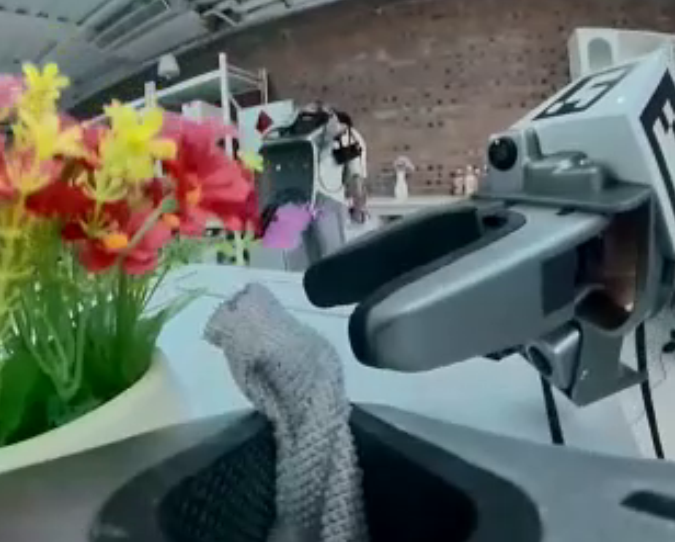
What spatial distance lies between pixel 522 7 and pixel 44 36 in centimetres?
490.1

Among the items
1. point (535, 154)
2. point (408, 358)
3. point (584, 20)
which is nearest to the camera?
point (408, 358)

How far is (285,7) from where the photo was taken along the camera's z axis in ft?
8.336

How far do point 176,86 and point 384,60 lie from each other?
6.459ft

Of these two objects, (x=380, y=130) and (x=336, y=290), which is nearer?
(x=336, y=290)

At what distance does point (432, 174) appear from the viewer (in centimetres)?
276.7

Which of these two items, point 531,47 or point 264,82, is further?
point 264,82

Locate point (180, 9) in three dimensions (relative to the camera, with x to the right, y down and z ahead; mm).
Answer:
(-1499, -2553, 2467)

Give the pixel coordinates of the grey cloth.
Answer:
[305, 455]

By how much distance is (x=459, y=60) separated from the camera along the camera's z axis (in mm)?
2399

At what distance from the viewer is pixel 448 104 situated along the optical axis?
8.360 feet

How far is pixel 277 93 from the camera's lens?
3.045 metres

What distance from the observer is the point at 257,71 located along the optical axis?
3044mm

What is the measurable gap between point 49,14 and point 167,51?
1480mm

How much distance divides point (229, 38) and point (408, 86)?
2.093 meters

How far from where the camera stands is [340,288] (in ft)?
0.544

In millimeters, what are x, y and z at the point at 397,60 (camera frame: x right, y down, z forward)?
(558, -1825, 2565)

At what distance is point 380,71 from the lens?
2649mm
